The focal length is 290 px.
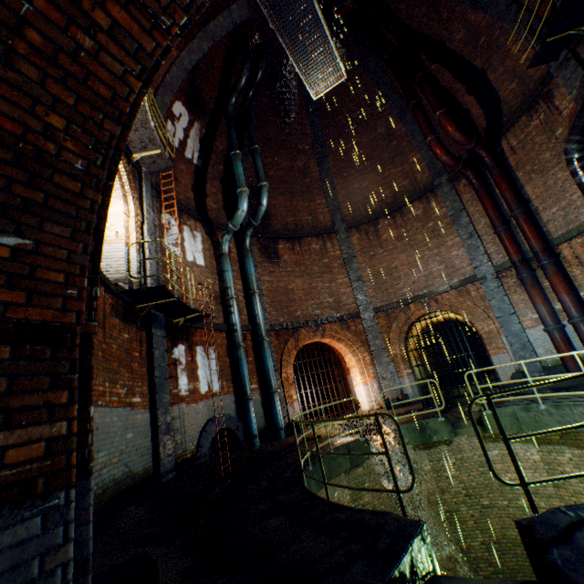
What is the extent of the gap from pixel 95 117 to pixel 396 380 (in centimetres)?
1427

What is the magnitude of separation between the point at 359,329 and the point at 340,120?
37.4ft

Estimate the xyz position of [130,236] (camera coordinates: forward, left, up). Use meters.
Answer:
(8.36, 4.64, 1.58)

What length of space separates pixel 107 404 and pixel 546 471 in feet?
38.2

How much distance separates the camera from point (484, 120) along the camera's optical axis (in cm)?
1241

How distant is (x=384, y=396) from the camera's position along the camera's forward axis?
13531 mm

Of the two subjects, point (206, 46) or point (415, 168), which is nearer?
point (206, 46)

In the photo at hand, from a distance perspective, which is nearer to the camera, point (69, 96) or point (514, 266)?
point (69, 96)

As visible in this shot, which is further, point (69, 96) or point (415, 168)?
point (415, 168)

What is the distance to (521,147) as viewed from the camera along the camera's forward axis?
11.2 m

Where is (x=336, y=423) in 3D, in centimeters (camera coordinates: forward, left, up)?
(1517, -230, -685)

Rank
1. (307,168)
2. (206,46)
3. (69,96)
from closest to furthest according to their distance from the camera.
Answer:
(69,96) < (206,46) < (307,168)

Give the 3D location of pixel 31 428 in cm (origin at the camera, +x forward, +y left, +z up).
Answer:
(168, 150, -78)

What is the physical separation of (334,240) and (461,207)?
619cm

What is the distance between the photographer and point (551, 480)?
3.22 m

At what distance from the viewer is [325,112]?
1594cm

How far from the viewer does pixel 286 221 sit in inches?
642

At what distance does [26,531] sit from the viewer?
5.01ft

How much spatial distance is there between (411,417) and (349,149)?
45.7 feet

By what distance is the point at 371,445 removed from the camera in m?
9.98

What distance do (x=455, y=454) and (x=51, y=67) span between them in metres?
12.5

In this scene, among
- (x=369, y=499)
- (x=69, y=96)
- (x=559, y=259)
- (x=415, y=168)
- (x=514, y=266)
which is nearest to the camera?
(x=69, y=96)

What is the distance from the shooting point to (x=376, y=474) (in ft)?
31.3
